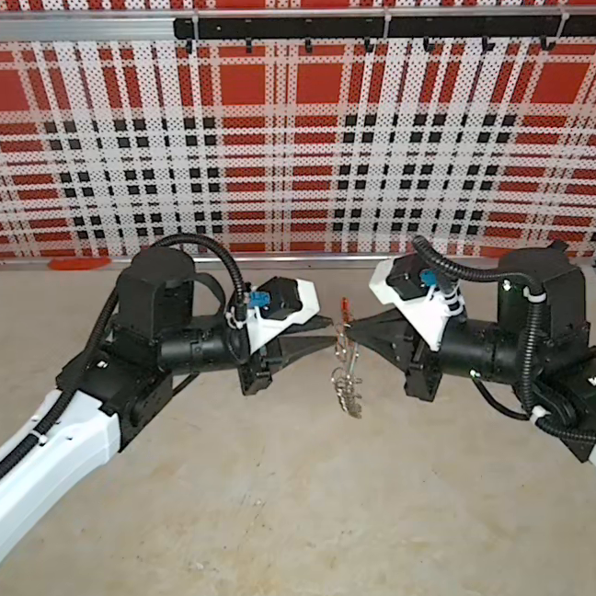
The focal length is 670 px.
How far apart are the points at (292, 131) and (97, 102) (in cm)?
31.0
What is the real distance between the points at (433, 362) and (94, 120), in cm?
70.6
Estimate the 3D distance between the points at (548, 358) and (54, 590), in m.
0.675
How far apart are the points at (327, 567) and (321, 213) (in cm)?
64.3
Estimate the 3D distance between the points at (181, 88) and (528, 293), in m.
0.679
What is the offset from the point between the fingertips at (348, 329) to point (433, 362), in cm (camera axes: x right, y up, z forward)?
7.2, -3.1, -6.9
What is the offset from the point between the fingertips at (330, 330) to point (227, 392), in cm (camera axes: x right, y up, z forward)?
-10.8, -6.4, -1.1
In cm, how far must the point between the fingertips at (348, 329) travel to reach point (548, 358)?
20.9
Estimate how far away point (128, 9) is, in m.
0.926
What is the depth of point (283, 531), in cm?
91.5
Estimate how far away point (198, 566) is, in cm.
88.4
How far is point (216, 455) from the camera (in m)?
0.991
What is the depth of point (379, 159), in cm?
114.9
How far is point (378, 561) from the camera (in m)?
0.888
